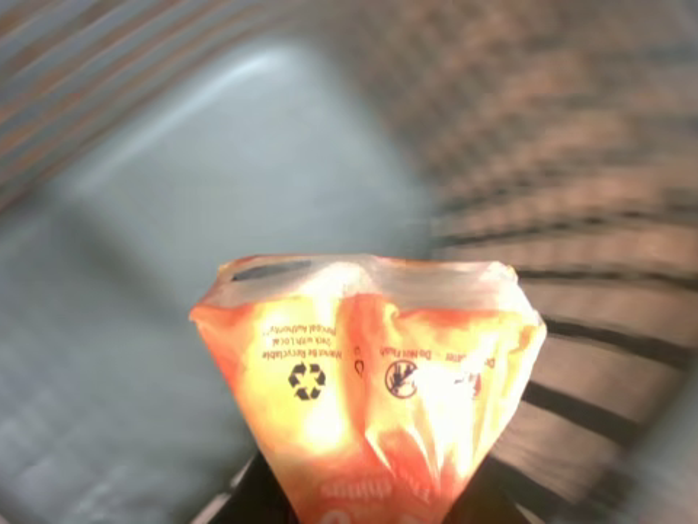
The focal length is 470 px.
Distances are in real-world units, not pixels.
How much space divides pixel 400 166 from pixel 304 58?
0.094m

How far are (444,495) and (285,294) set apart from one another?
0.035 meters

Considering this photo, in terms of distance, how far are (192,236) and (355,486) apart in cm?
26.3

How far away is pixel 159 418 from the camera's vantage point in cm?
29.2

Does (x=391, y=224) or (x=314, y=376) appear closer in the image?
(x=314, y=376)

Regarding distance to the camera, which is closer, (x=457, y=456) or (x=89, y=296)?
(x=457, y=456)

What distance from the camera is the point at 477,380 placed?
64mm

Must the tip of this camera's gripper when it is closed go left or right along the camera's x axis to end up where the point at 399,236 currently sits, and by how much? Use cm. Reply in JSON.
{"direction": "right", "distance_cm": 3.3}

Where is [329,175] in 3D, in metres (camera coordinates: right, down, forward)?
(-0.013, -0.058, 0.318)

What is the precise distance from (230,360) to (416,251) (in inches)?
10.43

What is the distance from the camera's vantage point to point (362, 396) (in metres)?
0.065

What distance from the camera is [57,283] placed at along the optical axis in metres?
0.286

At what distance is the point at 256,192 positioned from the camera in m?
0.309

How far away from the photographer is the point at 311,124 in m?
0.316

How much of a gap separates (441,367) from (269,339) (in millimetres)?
24

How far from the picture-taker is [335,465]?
2.52 inches

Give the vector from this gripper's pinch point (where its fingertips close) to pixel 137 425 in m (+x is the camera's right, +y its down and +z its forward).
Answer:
(-0.131, 0.066, 0.195)

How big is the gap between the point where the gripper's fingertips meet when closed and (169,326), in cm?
23.1

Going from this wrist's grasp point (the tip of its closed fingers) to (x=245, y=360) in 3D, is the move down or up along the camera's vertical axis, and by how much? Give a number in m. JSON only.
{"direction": "up", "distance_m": 0.020}

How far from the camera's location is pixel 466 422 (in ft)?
0.207

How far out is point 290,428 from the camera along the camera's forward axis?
6.5 cm

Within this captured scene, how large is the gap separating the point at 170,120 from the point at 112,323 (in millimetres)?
131

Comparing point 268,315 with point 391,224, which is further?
point 391,224

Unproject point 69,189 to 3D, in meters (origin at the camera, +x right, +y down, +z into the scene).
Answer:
(-0.169, -0.043, 0.288)

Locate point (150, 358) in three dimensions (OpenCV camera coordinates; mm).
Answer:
(-122, 60, 294)
